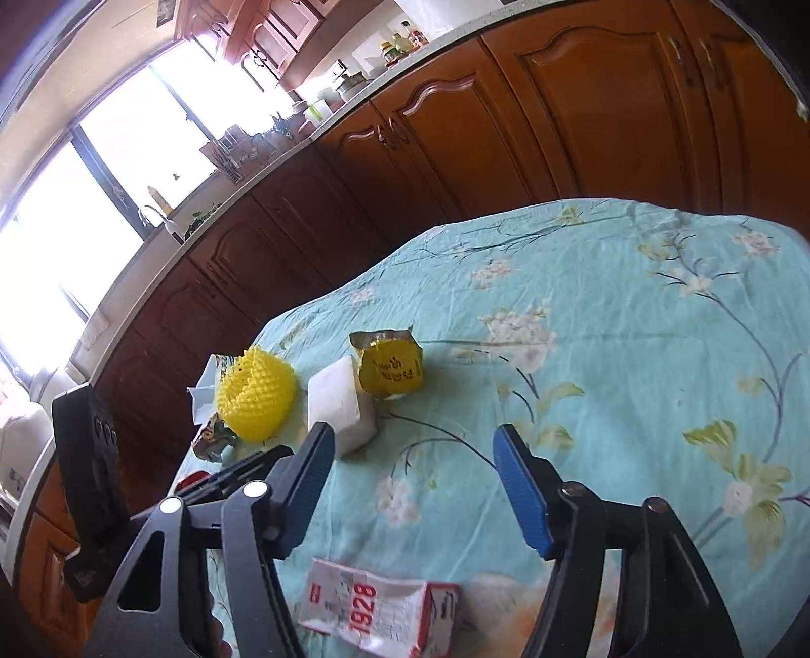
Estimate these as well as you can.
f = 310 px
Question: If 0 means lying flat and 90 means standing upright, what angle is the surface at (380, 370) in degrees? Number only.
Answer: 86

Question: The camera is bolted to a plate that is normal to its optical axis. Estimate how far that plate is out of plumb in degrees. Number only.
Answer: 33

